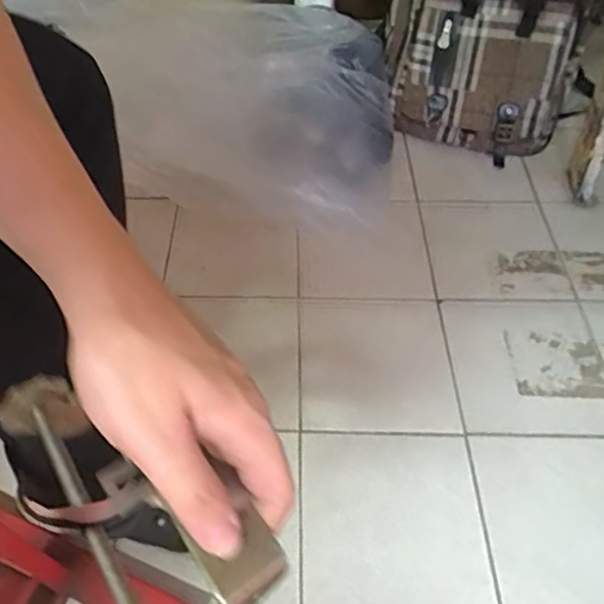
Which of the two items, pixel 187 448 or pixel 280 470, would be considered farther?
pixel 280 470

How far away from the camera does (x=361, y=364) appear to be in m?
0.74

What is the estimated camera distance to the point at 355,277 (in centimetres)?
80.3

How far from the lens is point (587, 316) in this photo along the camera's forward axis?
2.530 feet

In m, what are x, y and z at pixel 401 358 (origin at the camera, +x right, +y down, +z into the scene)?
(0.130, 0.074, 0.749)

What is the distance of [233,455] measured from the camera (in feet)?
0.75

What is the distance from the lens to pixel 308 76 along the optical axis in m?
0.82

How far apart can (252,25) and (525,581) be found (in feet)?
2.70

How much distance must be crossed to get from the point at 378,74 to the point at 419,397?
1.715 feet

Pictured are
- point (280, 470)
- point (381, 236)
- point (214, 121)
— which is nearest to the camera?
point (280, 470)

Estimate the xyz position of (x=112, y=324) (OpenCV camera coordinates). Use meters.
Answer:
(-0.072, 0.008, 0.209)

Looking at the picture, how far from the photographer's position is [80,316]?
0.695 ft

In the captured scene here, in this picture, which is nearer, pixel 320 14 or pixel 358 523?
pixel 358 523

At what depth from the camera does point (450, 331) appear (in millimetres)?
769

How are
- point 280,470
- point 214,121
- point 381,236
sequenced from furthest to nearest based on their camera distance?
1. point 381,236
2. point 214,121
3. point 280,470

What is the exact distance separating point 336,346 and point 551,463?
0.28m

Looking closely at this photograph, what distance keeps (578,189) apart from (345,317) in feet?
1.47

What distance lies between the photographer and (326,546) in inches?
24.06

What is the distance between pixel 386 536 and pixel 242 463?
1.463 feet

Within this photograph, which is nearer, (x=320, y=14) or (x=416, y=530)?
(x=416, y=530)

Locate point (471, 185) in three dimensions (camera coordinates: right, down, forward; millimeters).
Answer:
(279, -193, 917)

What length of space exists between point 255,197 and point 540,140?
1.607 feet

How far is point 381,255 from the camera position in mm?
828
